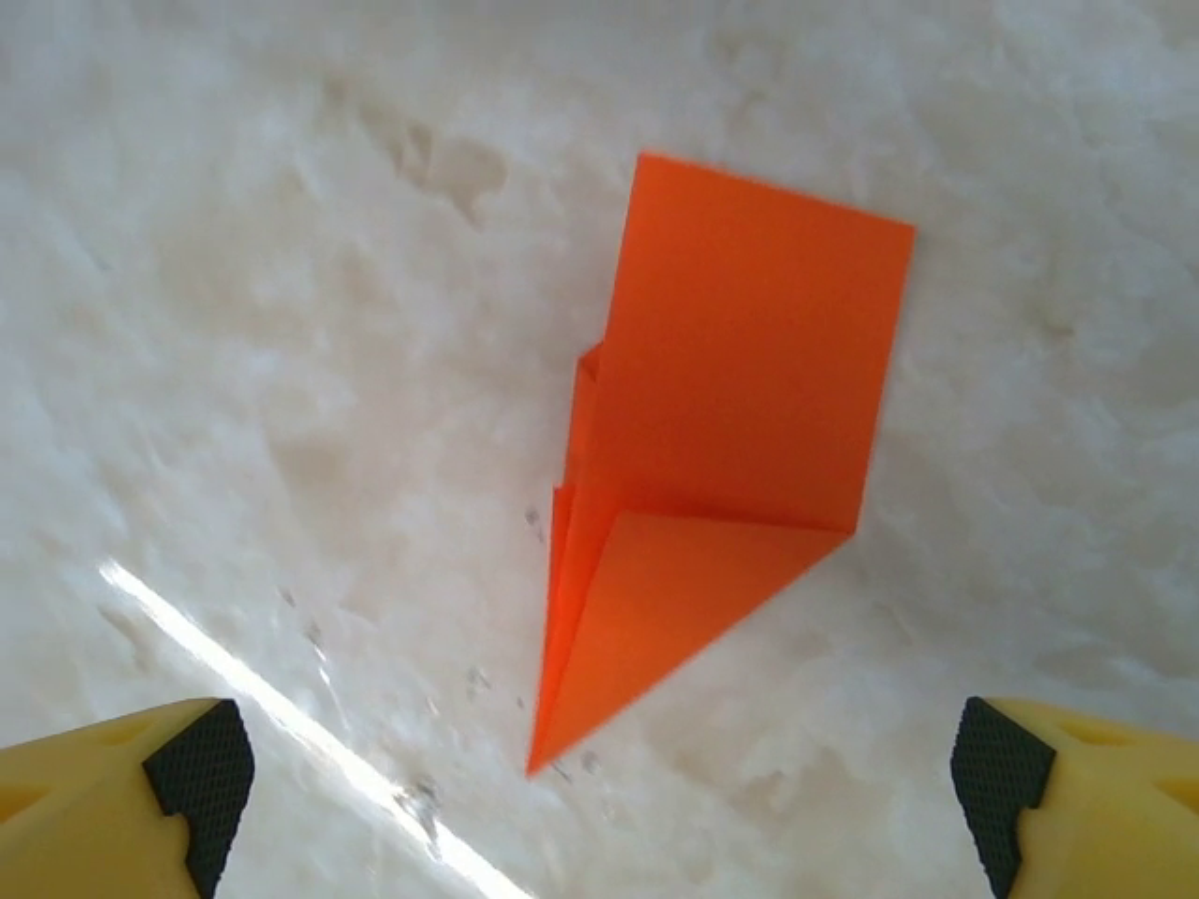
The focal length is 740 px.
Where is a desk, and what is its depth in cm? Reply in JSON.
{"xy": [280, 283], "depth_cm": 25.7}
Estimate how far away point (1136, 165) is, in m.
0.262
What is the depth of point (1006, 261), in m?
0.258
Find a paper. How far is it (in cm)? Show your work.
Position in the image: (722, 433)
Edge pixels: (567, 459), (857, 517)
Size in the image = sqrt((857 - 567)^2 + (517 - 459)^2) = 296 px
Actual size: about 9.9 cm
Distance = focal length * actual size / size in the image = 740 * 9.9 / 296 = 24.8 cm
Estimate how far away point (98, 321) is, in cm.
25.5
